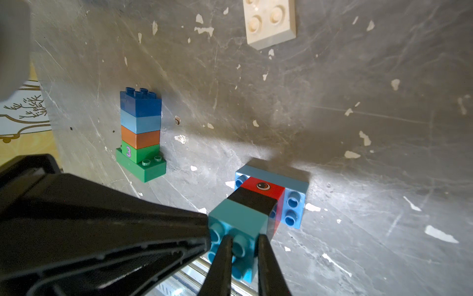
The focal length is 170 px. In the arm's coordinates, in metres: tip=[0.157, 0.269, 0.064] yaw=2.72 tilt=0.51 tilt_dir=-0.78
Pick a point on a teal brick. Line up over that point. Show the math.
Teal brick: at (238, 218)
Where the gripper would land: (242, 243)
Error right in the picture ≈ -0.002 m
Error up in the picture ≈ 0.015 m
Picture right, in the arm's axes = (cos(yaw), sin(yaw)) = (cos(2.72), sin(2.72)) = (-0.912, 0.409)
Picture up, in the arm's axes = (-sin(yaw), cos(yaw)) = (-0.409, -0.912)
Move = error right × picture right + error up × picture up = -0.002 × (-0.912, 0.409) + 0.015 × (-0.409, -0.912) = (-0.004, -0.014) m
Target = tip + move = (0.157, 0.269) + (-0.004, -0.014) = (0.153, 0.255) m
Length of the move = √((-0.004)² + (-0.014)²) = 0.015 m
Lined up to begin with (within 0.02 m)? 0.015 < 0.02, so yes
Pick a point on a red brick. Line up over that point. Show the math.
Red brick: at (261, 187)
Where the gripper would land: (242, 243)
Error right in the picture ≈ -0.004 m
Error up in the picture ≈ 0.016 m
Picture right, in the arm's axes = (cos(yaw), sin(yaw)) = (cos(2.72), sin(2.72)) = (-0.912, 0.409)
Picture up, in the arm's axes = (-sin(yaw), cos(yaw)) = (-0.409, -0.912)
Move = error right × picture right + error up × picture up = -0.004 × (-0.912, 0.409) + 0.016 × (-0.409, -0.912) = (-0.003, -0.016) m
Target = tip + move = (0.157, 0.269) + (-0.003, -0.016) = (0.154, 0.253) m
Length of the move = √((-0.003)² + (-0.016)²) = 0.016 m
Lined up to begin with (within 0.02 m)? 0.016 < 0.02, so yes
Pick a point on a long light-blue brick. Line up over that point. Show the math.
Long light-blue brick: at (294, 202)
Where the gripper would land: (242, 243)
Error right in the picture ≈ 0.019 m
Error up in the picture ≈ 0.004 m
Picture right, in the arm's axes = (cos(yaw), sin(yaw)) = (cos(2.72), sin(2.72)) = (-0.912, 0.409)
Picture up, in the arm's axes = (-sin(yaw), cos(yaw)) = (-0.409, -0.912)
Move = error right × picture right + error up × picture up = 0.019 × (-0.912, 0.409) + 0.004 × (-0.409, -0.912) = (-0.019, 0.004) m
Target = tip + move = (0.157, 0.269) + (-0.019, 0.004) = (0.138, 0.273) m
Length of the move = √((-0.019)² + 0.004²) = 0.019 m
Lined up to begin with (within 0.02 m)? 0.019 < 0.02, so yes
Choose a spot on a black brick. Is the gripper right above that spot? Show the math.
Black brick: at (253, 202)
Where the gripper would land: (242, 243)
Error right in the picture ≈ -0.001 m
Error up in the picture ≈ 0.015 m
Picture right, in the arm's axes = (cos(yaw), sin(yaw)) = (cos(2.72), sin(2.72)) = (-0.912, 0.409)
Picture up, in the arm's axes = (-sin(yaw), cos(yaw)) = (-0.409, -0.912)
Move = error right × picture right + error up × picture up = -0.001 × (-0.912, 0.409) + 0.015 × (-0.409, -0.912) = (-0.005, -0.014) m
Target = tip + move = (0.157, 0.269) + (-0.005, -0.014) = (0.152, 0.255) m
Length of the move = √((-0.005)² + (-0.014)²) = 0.015 m
Lined up (within 0.02 m)? 0.015 < 0.02, so yes
